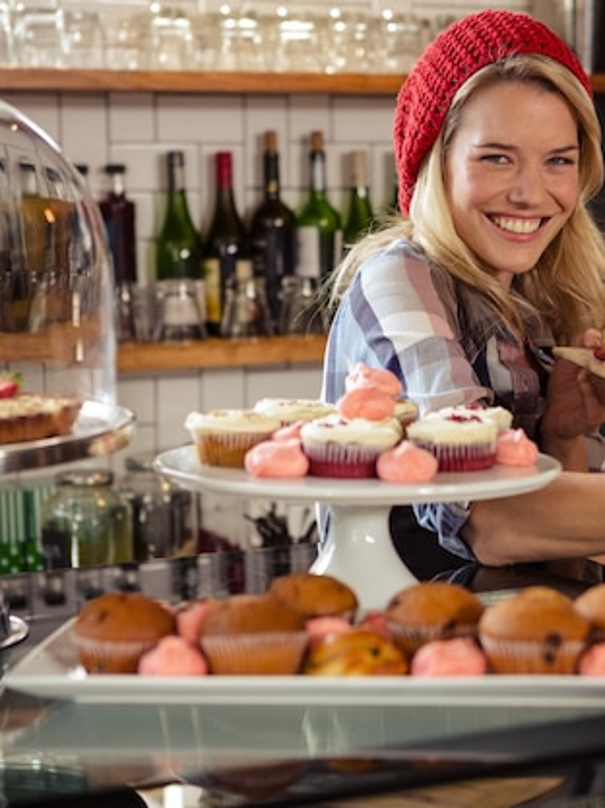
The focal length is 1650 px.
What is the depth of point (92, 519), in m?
3.412
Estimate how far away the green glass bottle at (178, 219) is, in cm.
387.5
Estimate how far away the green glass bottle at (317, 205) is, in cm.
398.0
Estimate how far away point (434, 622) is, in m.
1.361
